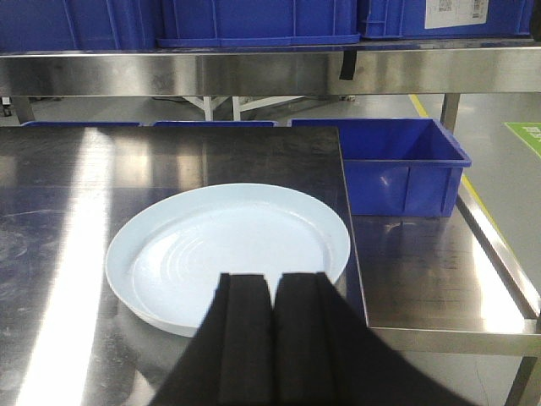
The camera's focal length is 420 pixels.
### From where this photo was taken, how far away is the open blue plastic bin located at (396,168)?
about 105.7 centimeters

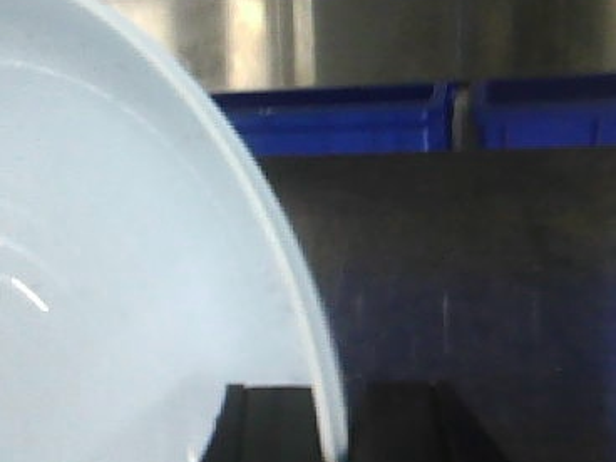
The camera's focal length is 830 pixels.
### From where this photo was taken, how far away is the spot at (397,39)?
about 42.0 centimeters

